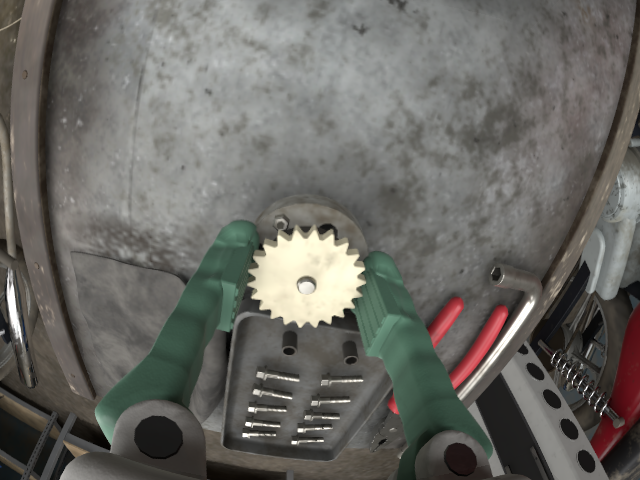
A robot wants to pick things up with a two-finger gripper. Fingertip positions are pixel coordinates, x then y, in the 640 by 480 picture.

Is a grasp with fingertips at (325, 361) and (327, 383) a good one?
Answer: Yes

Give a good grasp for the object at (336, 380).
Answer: [[339, 384], [351, 361]]

